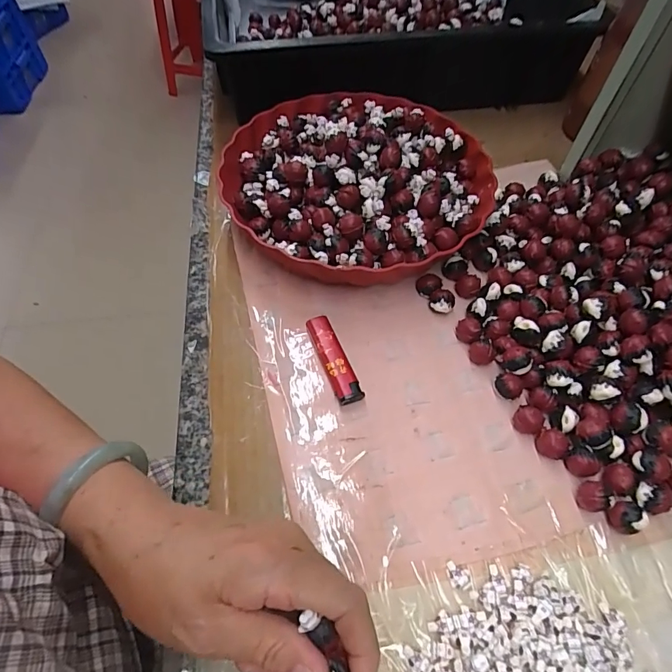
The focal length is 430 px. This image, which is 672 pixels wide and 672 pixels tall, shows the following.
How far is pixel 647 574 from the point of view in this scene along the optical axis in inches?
10.22

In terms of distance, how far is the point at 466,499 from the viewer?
28.0 cm

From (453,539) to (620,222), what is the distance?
30.8cm

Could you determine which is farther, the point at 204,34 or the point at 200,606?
the point at 204,34

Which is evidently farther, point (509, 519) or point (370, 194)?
point (370, 194)

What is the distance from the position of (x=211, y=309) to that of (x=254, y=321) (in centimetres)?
4.3

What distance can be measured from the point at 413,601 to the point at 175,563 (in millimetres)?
139

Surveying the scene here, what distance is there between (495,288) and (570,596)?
22.1cm

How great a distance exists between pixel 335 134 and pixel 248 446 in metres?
0.263

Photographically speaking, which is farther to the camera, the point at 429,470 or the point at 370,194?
the point at 370,194

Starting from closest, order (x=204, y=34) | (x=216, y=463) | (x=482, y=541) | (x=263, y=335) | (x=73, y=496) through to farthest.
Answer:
1. (x=73, y=496)
2. (x=482, y=541)
3. (x=216, y=463)
4. (x=263, y=335)
5. (x=204, y=34)

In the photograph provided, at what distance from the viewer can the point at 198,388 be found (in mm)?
328

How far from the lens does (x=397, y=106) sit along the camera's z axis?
0.439 m

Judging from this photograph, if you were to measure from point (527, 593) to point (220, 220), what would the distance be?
38.8 cm

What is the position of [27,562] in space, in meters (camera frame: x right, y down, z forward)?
(-0.127, 0.093, 0.177)

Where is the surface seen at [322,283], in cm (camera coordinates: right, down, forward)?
(-1.2, -4.5, 36.8)

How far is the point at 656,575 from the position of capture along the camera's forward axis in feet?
0.851

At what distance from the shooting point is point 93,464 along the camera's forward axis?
9.09 inches

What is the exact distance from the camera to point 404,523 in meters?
0.270

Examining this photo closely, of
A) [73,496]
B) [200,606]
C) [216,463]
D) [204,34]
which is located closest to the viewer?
[200,606]

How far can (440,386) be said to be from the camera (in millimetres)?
326

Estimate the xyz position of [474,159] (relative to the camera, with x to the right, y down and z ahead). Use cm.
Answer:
(13.5, -17.2, 41.8)

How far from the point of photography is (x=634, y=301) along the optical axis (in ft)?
1.055
